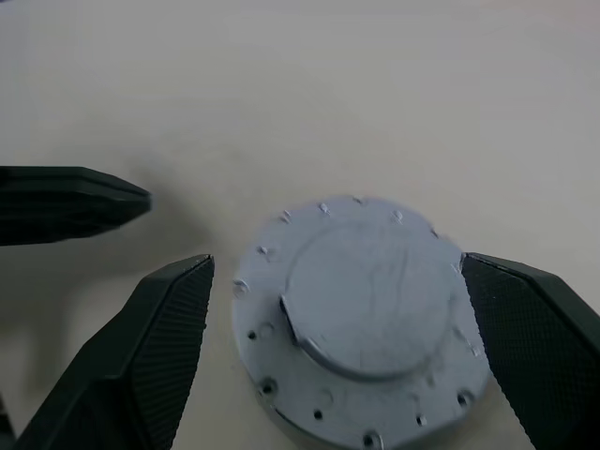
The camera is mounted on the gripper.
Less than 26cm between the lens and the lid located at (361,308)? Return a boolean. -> true
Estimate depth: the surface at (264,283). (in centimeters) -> I'd estimate 14cm.
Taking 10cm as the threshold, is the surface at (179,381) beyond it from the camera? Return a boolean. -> false
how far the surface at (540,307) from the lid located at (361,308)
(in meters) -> Close to 0.06m.
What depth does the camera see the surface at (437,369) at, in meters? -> About 0.12m.
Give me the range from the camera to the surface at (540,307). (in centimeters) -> Depth: 7cm.
